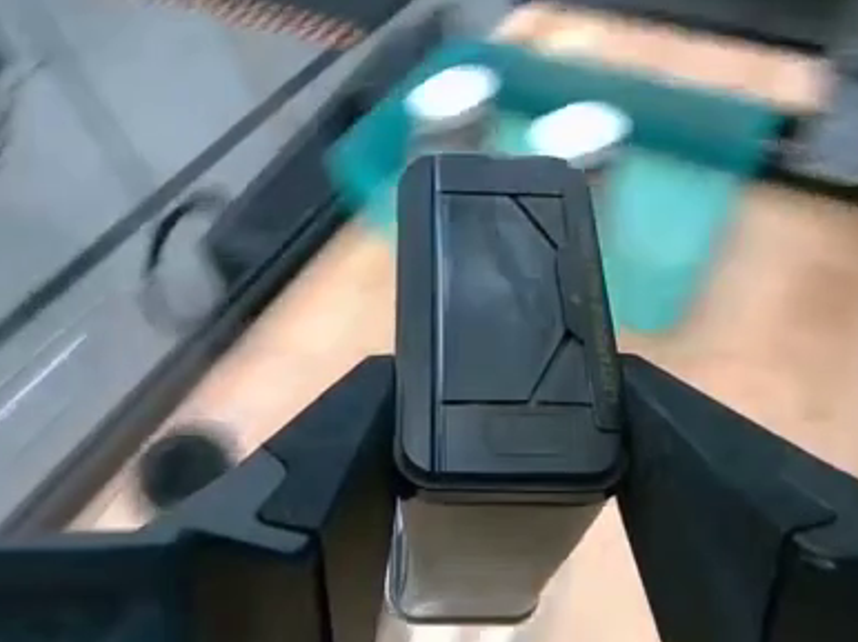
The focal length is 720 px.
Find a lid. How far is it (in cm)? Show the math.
Location: (505, 347)
Edges: (396, 324), (610, 324)
Span in the image = 610 - 396 = 214 px
True span ≈ 3.0 cm
Depth = focal length * true span / span in the image = 720 * 3.0 / 214 = 10.1 cm
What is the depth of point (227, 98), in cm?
223.4
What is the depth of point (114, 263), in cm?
176.7
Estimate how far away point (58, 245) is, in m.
1.832
